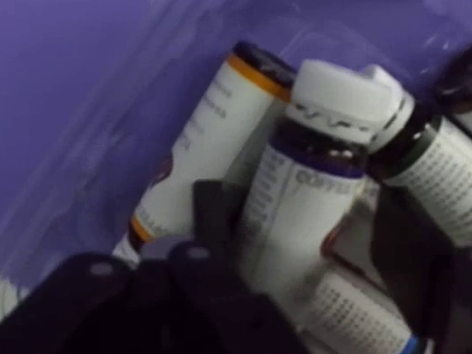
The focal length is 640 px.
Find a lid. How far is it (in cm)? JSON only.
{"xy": [337, 97], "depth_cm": 14.7}
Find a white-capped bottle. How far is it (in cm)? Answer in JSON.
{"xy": [220, 143], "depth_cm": 16.0}
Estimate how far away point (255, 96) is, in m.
0.156
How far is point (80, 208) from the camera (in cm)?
19.9
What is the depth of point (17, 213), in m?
0.200
